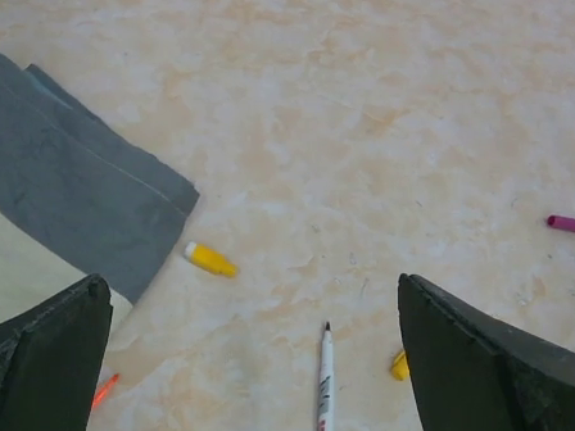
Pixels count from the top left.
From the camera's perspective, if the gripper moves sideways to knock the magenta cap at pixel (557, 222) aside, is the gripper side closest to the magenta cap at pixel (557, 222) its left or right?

right

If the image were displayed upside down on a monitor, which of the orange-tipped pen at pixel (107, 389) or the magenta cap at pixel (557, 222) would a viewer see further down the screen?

the magenta cap

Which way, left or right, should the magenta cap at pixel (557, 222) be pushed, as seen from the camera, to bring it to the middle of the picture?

left

